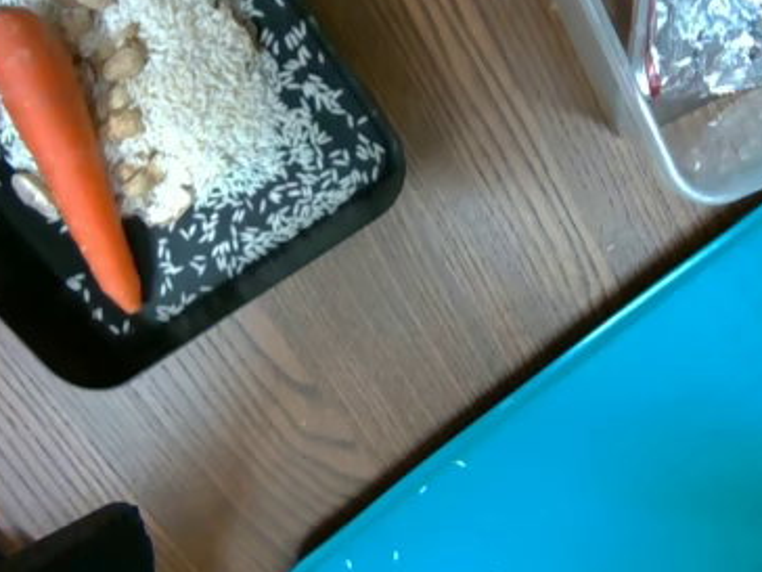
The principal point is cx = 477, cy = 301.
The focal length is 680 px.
Operator: What would the camera-frame (x right, y down, z forward) coordinates of the foil wrapper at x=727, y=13 be, in cm, if you shifted the origin to the gripper's fingertips?
Robot: (10.6, -15.5, 18.9)
Operator: How far and in which direction is the carrot from the gripper's fingertips? Give it as x, y, z in cm using camera axes x right, y down, z forward.
Robot: (-17.3, -12.5, 16.6)
Operator: From the gripper camera's point of view, where exactly is the rice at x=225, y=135? Please answer with x, y, z in cm using the axes x right, y down, z forward.
Robot: (-11.3, -7.5, 30.6)
